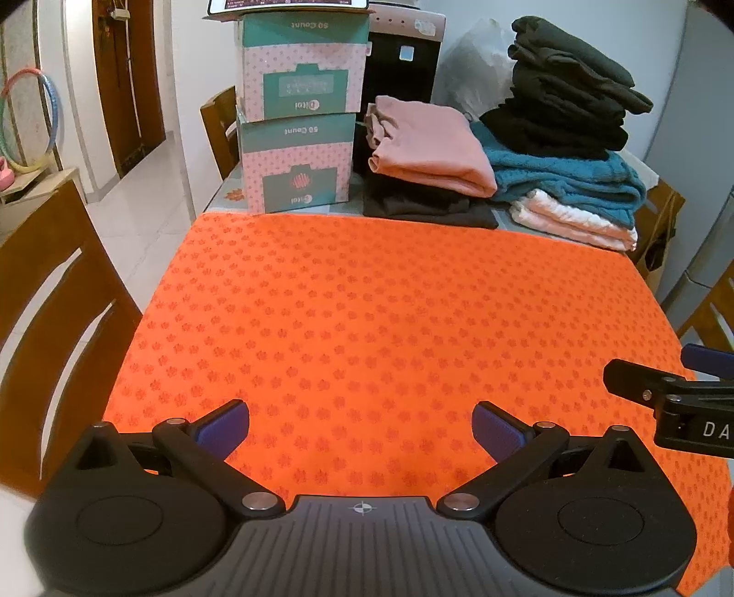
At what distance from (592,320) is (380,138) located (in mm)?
387

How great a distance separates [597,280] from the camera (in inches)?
18.41

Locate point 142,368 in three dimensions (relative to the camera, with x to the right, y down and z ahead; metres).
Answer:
(-0.222, 0.048, 0.294)

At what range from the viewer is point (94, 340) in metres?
0.436

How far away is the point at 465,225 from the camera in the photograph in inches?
19.96

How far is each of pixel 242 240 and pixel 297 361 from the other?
212mm

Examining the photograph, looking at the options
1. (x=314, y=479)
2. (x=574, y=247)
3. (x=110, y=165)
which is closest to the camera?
(x=314, y=479)

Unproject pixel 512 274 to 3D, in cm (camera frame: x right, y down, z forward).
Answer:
(20.9, -6.5, 44.6)

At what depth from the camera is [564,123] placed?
1.419 ft

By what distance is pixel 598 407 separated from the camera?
0.315 m

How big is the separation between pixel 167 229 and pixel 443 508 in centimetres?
208.9

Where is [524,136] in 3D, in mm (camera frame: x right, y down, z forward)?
(272, -310, 472)

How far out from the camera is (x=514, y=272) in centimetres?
44.9

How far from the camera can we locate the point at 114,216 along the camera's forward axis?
1.797 m

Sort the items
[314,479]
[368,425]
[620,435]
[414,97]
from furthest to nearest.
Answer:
[414,97]
[368,425]
[314,479]
[620,435]

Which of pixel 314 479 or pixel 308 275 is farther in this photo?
pixel 308 275

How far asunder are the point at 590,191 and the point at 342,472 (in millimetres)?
581

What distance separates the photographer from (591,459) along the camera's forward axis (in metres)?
0.064

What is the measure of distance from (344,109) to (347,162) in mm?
85

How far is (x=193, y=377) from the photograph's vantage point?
29.8 cm

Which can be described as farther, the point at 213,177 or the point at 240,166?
the point at 213,177

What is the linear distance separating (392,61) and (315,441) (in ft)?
2.833

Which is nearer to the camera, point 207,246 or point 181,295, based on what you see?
point 181,295
